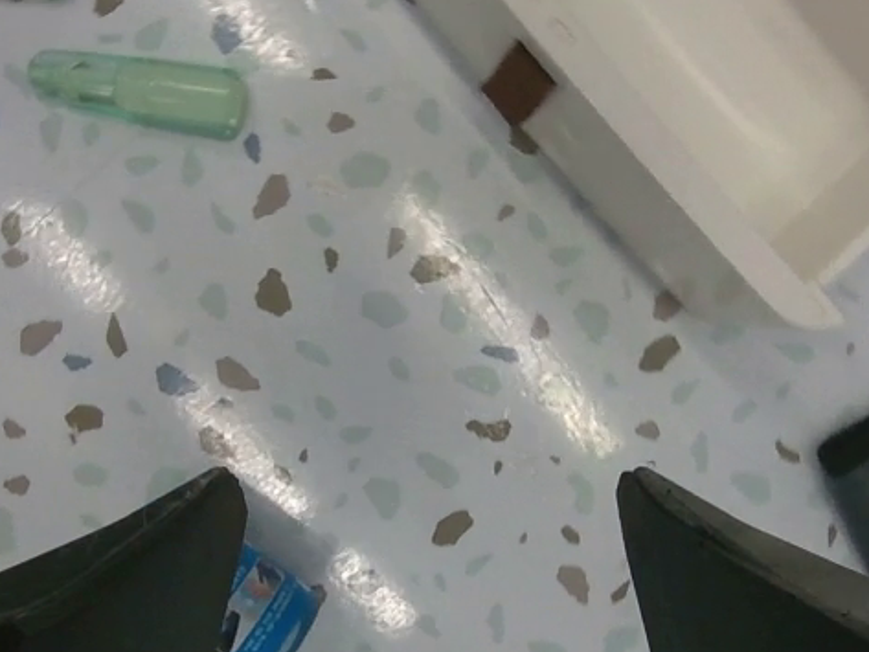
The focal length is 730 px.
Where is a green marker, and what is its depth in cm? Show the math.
Position in the image: (190, 100)
Opposite edges: (29, 73), (247, 107)
Apparent size = sqrt((247 - 29)^2 + (107 - 73)^2) = 221 px
Actual size: about 8.7 cm
Depth = focal length * actual size / apparent size = 730 * 8.7 / 221 = 28.7 cm
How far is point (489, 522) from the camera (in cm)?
32.3
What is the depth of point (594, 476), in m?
0.323
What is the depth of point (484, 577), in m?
0.326
